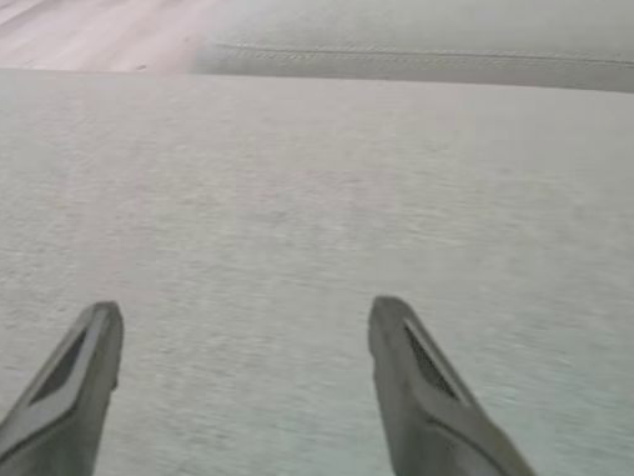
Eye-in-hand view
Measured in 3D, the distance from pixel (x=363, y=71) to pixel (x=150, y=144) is 29.0 centimetres.
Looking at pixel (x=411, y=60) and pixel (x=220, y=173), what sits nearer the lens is pixel (x=220, y=173).
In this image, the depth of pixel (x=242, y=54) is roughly 54.8 centimetres.
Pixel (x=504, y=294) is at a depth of 19.9 centimetres.
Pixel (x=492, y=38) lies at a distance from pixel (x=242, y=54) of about 20.6 centimetres.
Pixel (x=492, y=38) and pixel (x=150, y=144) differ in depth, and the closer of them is pixel (x=150, y=144).
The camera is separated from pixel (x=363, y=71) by 53.2 centimetres.
